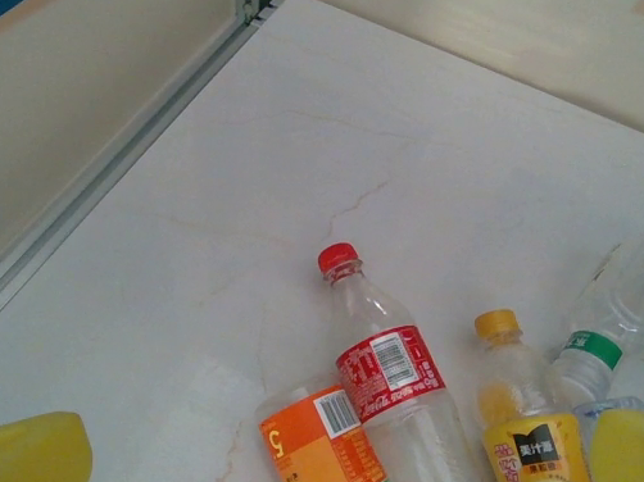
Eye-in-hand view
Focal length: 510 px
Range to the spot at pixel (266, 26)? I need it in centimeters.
around 57.0 centimeters
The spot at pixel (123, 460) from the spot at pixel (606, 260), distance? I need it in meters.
around 0.396 meters
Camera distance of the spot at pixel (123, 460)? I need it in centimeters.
around 32.1 centimeters
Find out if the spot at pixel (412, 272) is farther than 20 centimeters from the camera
yes
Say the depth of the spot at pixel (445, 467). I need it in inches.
around 11.8 inches
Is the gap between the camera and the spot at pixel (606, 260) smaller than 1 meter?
yes
